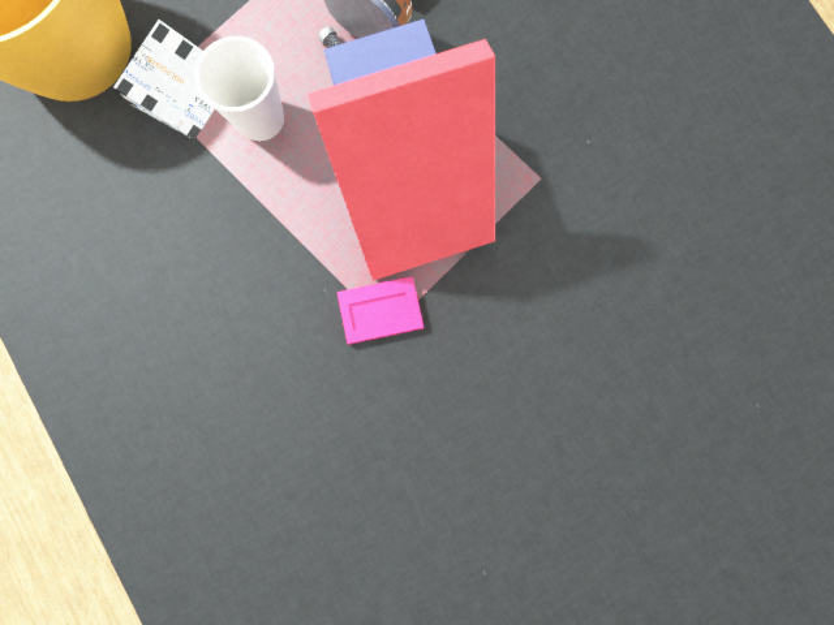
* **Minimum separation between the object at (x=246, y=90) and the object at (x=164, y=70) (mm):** 22 mm
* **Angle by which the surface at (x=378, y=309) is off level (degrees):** 0°
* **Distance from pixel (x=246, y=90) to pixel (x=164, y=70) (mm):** 82 mm
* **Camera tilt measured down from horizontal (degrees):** 83°
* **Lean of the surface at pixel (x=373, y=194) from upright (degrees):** 23°
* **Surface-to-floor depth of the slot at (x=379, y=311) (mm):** 4 mm
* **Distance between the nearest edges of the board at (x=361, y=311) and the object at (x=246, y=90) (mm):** 174 mm
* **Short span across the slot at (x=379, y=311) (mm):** 26 mm
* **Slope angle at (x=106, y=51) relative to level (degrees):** 79°
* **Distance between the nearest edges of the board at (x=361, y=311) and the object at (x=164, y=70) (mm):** 218 mm
